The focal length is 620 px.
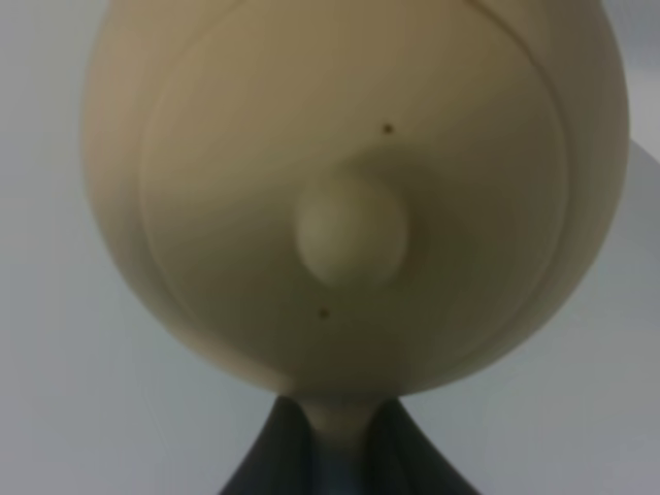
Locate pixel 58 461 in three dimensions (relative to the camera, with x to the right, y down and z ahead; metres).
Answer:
(-0.095, 0.072, 0.216)

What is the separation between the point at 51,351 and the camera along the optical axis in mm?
205

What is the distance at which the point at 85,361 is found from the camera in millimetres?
209

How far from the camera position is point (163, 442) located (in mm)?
221

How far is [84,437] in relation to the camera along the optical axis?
0.218 meters

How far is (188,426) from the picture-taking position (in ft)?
0.719

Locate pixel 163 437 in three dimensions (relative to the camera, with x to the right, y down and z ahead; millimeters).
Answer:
(-60, 65, 220)

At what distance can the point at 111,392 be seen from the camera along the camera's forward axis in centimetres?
21.5

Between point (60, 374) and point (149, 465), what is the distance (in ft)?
0.147

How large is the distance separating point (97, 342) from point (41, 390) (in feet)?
0.081

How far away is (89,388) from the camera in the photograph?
0.213 m

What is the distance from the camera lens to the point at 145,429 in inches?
8.63

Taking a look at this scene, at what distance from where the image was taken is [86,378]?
0.212 metres

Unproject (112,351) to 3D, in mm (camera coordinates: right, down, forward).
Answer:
(-74, 33, 209)
